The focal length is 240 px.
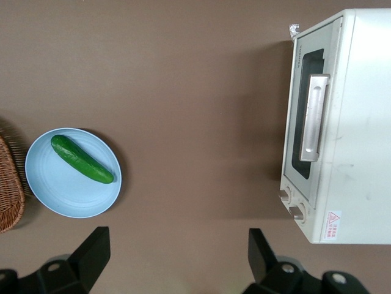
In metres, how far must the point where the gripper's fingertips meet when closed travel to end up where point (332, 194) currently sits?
0.308

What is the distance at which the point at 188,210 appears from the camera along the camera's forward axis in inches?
23.70

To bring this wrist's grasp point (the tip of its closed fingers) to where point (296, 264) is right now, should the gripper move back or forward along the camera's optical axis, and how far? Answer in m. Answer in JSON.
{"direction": "back", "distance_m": 0.057}

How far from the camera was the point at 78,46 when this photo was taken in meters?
0.502

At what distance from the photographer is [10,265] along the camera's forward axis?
63.6 cm

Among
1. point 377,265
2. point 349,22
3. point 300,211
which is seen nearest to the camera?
point 349,22

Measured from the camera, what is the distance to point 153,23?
0.492m

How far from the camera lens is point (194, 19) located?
0.492 m

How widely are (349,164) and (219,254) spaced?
422 mm

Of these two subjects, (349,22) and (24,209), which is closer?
(349,22)

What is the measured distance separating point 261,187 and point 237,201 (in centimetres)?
6.7

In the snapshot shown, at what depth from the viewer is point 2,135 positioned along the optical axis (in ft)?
1.789

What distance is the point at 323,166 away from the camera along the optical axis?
36.1cm

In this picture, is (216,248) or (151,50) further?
(216,248)

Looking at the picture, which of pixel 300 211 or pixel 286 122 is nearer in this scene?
pixel 300 211

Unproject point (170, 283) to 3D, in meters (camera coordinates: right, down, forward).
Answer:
(-0.079, 0.381, 0.657)

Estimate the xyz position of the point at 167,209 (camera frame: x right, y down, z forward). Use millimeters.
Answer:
(-79, 157, 600)

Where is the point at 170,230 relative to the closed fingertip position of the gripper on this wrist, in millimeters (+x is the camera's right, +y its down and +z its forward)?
(-64, 163, 460)

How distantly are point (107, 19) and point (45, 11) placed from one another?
0.128 meters

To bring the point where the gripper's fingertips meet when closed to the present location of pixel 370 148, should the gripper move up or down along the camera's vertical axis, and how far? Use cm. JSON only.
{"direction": "up", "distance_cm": 5.2}

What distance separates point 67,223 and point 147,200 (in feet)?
0.722

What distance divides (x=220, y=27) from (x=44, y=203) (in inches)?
22.81

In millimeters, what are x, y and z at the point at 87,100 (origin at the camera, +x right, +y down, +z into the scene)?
(-250, -105, 530)

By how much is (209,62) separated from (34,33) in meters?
0.376

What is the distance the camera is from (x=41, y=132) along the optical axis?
0.547 meters

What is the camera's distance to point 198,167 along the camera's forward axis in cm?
57.4

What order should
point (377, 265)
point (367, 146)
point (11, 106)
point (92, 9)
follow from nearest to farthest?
point (367, 146)
point (92, 9)
point (11, 106)
point (377, 265)
